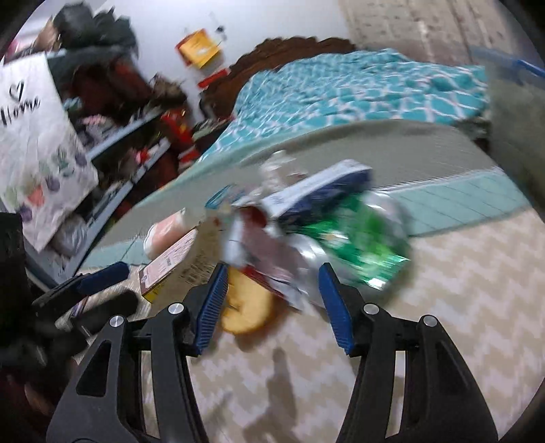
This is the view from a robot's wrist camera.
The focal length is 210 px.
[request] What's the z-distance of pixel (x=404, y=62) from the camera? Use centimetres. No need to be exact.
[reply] ~73 centimetres.
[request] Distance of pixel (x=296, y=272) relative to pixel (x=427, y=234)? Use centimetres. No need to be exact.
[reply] ~14 centimetres.
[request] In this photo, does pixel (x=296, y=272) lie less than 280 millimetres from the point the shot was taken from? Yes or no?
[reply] Yes.
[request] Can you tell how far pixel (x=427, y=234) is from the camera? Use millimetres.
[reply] ~164 millimetres.
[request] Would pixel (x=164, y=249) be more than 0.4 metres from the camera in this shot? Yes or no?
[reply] No.
